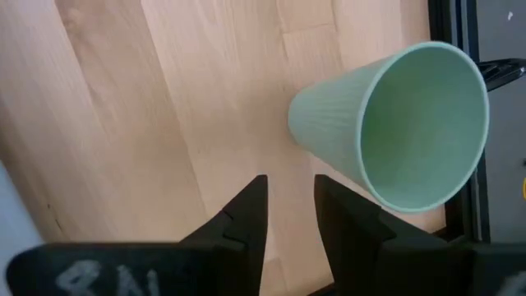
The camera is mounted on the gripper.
the handle L/R of the fingertips: right
fingertip-to-pale green cup lateral offset (millimetres): right by 29
Wrist image vertical direction from the tool axis for the pale green cup: up
TCP approach offset of the handle (millimetres): 153
